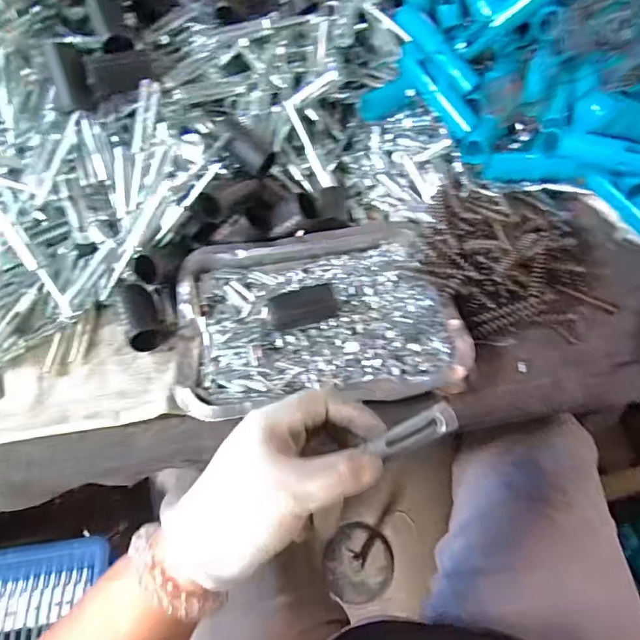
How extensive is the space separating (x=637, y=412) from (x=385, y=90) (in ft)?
2.586

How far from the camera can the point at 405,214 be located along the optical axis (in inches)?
19.68

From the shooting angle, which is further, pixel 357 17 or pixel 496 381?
pixel 357 17

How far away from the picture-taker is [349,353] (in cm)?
40.4

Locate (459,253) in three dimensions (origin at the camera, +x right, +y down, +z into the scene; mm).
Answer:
(133, -64, 428)

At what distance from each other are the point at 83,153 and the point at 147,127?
0.238 feet

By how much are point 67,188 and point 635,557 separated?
960mm

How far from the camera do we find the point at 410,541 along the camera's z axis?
2.788 ft

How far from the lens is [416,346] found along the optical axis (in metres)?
0.402

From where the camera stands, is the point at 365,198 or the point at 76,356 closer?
the point at 76,356

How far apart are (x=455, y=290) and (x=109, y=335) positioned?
337mm

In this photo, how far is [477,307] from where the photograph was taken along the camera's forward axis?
0.430 m

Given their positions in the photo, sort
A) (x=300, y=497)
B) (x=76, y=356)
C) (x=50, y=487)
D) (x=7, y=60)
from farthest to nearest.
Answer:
(x=7, y=60), (x=76, y=356), (x=50, y=487), (x=300, y=497)

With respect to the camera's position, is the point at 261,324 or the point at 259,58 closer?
the point at 261,324

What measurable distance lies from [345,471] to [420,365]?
0.520 feet

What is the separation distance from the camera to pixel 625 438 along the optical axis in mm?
905

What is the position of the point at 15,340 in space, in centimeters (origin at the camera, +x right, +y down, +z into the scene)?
(-28.5, 1.9, 41.9)

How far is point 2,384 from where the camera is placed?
40.9 centimetres

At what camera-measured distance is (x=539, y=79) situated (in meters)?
0.525

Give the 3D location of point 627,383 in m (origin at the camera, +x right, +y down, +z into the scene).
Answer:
(0.272, 0.056, 0.395)

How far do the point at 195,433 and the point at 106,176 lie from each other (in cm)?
28.5

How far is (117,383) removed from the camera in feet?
1.330

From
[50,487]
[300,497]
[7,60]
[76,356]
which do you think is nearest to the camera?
[300,497]
